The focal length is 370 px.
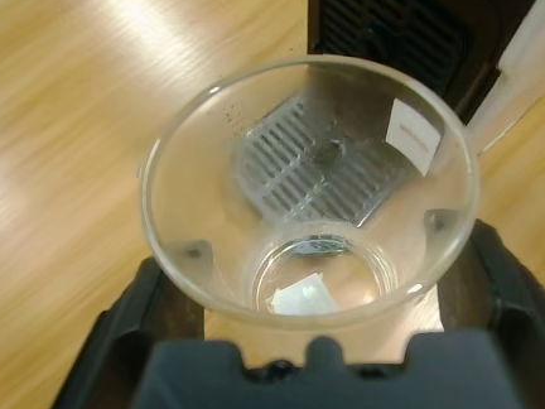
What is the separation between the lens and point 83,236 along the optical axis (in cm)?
22.6

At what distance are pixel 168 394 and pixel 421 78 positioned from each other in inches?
5.93

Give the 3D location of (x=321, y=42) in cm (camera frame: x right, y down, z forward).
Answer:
(2.4, -7.7, 19.2)

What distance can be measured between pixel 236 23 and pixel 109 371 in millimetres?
265

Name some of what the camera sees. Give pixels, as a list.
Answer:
- cup (309, 188)

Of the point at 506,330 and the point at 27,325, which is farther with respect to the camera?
the point at 27,325

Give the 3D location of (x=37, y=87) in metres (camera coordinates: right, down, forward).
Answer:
(-0.151, -0.073, 0.271)

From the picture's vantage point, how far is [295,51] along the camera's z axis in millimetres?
275

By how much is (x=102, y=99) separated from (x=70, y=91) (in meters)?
0.02

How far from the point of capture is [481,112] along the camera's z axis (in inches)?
6.19

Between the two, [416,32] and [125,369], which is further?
[416,32]

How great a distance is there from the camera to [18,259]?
22.3 cm

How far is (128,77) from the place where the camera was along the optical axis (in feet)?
0.89

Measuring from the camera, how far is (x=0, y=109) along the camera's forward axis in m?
0.27

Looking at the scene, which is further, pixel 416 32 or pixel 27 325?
pixel 27 325

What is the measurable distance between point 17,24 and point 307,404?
0.34 m

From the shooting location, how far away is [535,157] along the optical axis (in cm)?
23.3

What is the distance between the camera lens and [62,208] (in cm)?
23.4
